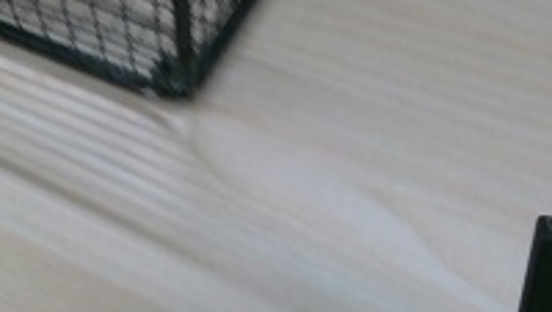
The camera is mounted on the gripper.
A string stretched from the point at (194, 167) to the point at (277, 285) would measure 53mm.
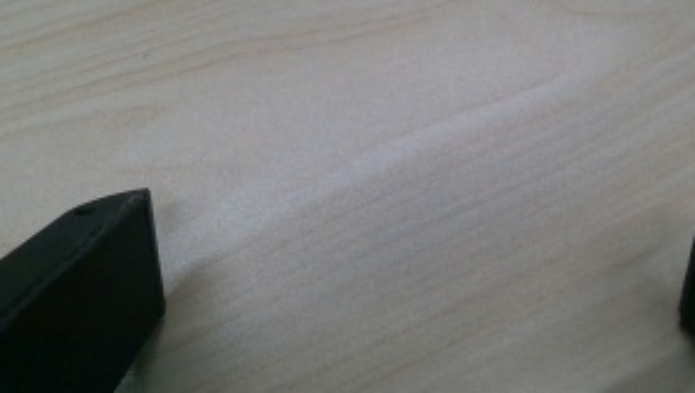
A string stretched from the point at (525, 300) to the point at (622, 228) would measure 26mm.
